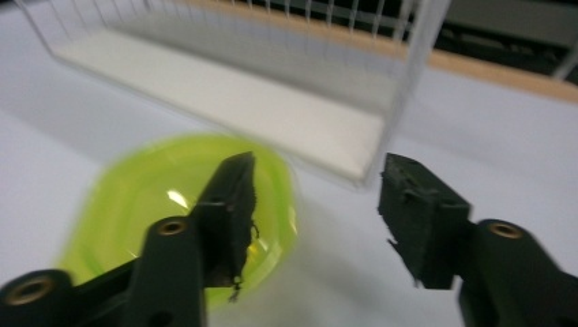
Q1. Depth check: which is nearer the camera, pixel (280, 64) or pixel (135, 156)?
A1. Checking pixel (280, 64) against pixel (135, 156), the one with less depth is pixel (135, 156).

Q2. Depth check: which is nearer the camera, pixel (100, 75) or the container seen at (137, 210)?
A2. Checking pixel (100, 75) against the container seen at (137, 210), the one with less depth is the container seen at (137, 210).

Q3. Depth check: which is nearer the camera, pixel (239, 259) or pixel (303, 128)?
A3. Checking pixel (239, 259) against pixel (303, 128), the one with less depth is pixel (239, 259).

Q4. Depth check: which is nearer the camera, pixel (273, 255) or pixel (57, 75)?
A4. Checking pixel (273, 255) against pixel (57, 75), the one with less depth is pixel (273, 255).

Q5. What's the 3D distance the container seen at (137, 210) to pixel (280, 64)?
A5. Pixel (280, 64) lies at a distance from the container seen at (137, 210) of about 23.3 centimetres.

